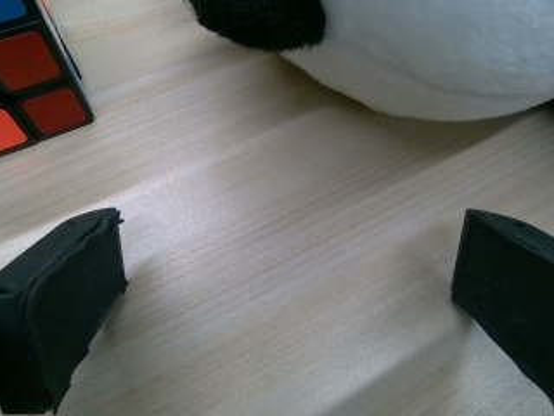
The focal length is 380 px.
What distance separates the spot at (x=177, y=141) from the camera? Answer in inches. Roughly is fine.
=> The spot at (x=177, y=141) sits about 5in away.
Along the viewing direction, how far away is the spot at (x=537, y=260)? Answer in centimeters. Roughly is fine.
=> Approximately 7cm.
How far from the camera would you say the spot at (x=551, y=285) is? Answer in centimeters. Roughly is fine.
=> It's 7cm away.
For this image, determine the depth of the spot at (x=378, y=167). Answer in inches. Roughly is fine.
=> Around 5in.
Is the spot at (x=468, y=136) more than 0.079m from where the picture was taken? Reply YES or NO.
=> YES.
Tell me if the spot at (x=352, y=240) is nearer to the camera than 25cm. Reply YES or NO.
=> YES.
